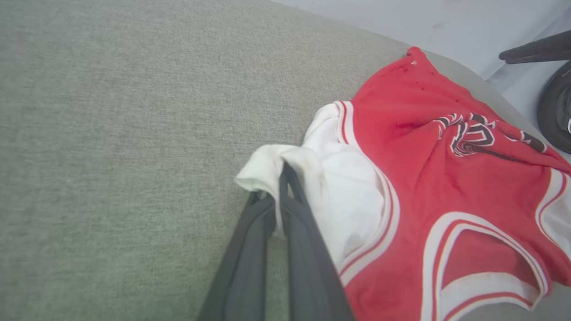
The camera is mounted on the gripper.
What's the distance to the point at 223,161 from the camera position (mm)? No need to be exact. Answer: Approximately 135 mm.
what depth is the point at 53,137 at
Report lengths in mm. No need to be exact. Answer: Approximately 107 mm.
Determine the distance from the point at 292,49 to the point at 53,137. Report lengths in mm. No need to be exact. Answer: Approximately 209 mm.
